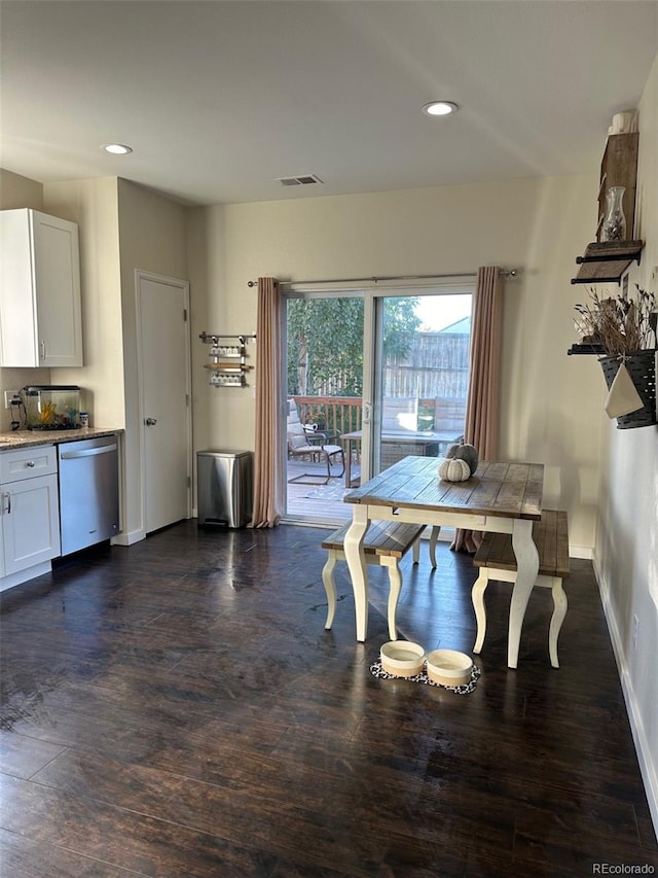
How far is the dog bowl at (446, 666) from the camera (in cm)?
261.1
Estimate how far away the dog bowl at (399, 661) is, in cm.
269.7
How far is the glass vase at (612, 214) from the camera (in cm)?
280.3
